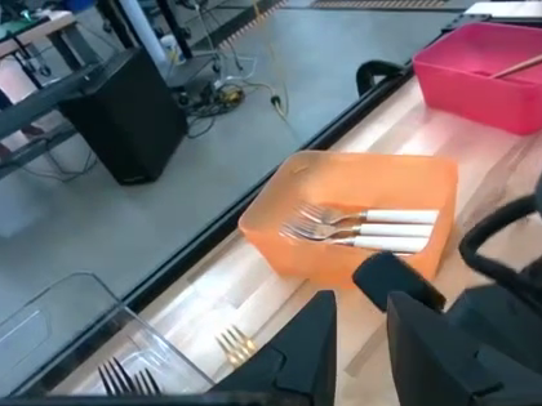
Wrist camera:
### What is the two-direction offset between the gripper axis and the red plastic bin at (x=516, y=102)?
The offset is 8.0 inches to the right and 1.5 inches up.

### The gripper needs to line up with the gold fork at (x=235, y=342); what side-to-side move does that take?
My estimate is 3.6 inches to the left.

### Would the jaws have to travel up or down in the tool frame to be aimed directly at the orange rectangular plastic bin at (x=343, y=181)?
To aim directly at the orange rectangular plastic bin at (x=343, y=181), the end effector must shift, in its own frame, down.

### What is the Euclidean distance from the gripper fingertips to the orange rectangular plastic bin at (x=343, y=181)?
Around 14.3 inches, I'd say.

